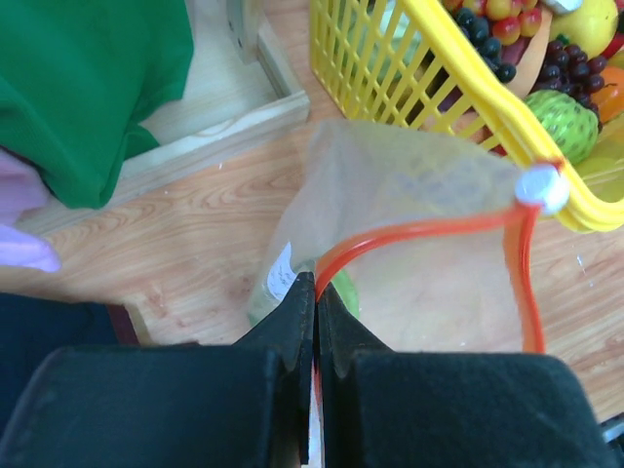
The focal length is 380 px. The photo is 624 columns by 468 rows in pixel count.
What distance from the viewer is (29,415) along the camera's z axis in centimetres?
3.1

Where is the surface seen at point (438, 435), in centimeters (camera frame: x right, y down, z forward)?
(1.0, 1.6, 3.0)

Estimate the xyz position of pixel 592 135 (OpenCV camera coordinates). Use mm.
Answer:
(232, -87, 319)

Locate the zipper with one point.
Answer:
(429,229)

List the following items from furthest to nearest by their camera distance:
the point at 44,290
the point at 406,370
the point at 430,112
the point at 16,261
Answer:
the point at 44,290, the point at 430,112, the point at 16,261, the point at 406,370

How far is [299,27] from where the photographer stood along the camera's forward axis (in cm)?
47.4

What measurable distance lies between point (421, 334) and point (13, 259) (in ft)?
1.207

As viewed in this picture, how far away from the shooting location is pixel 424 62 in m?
0.272

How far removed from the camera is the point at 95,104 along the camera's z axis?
284mm

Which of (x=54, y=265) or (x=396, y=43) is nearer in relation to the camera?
(x=54, y=265)

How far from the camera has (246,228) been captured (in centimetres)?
41.5

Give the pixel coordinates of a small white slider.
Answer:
(542, 187)

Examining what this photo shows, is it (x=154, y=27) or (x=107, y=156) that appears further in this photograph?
(x=154, y=27)

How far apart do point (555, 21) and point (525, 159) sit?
307 mm

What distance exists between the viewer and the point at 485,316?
0.436 meters

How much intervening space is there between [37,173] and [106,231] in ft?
0.586

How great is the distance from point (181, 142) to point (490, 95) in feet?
0.912

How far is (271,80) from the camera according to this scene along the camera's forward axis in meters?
0.434

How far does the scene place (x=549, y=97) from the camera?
32.4 cm
